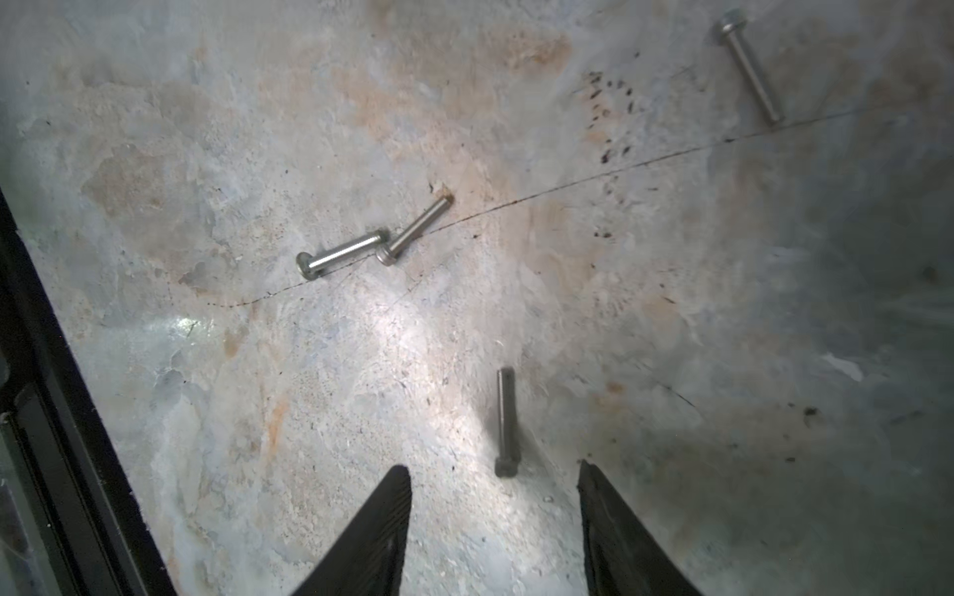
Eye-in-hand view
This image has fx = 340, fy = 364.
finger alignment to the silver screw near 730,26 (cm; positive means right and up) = [8.3, 11.3]
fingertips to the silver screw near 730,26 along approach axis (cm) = 7.8
